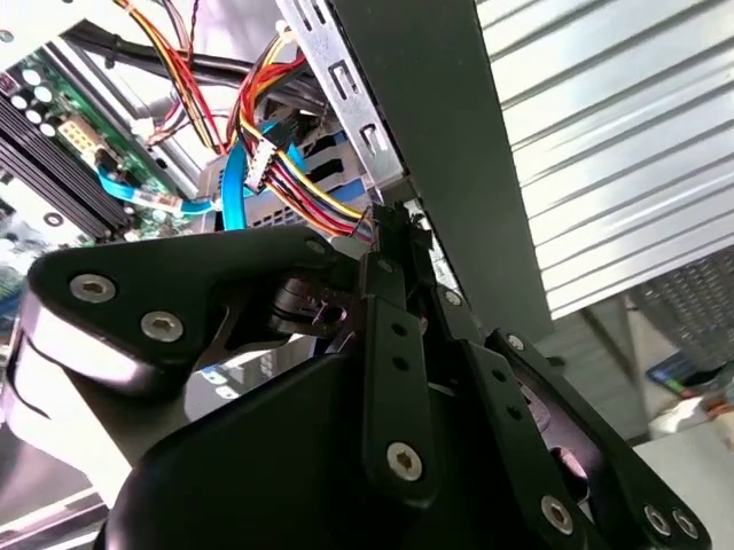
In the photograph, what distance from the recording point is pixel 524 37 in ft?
1.030

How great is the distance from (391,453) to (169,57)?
21.8cm

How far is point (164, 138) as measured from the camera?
0.294m

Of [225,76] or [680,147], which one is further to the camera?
[680,147]

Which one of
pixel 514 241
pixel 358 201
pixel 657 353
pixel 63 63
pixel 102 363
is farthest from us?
pixel 657 353

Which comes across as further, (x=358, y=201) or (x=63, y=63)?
(x=63, y=63)

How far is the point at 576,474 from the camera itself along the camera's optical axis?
0.097m

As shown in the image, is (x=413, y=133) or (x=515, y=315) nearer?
(x=413, y=133)

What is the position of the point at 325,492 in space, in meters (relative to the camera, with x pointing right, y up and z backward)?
(-0.005, -0.030, -0.062)

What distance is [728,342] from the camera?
31.39 inches

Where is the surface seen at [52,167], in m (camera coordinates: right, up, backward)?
(-0.200, 0.067, -0.287)

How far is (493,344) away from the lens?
0.122 m

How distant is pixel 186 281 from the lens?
0.081 m

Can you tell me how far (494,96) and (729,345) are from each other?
91.7cm

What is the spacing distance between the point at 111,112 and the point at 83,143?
0.087ft

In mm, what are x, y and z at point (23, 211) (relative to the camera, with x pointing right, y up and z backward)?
(-236, 42, -310)

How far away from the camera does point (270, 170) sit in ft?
0.496

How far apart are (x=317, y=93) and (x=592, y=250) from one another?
35.8 cm

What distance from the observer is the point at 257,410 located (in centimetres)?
6.9

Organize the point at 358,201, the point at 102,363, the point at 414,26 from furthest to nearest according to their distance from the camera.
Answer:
the point at 358,201, the point at 414,26, the point at 102,363

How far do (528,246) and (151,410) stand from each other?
0.167 meters

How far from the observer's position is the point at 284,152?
5.89 inches

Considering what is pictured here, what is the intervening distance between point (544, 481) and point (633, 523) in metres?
0.022
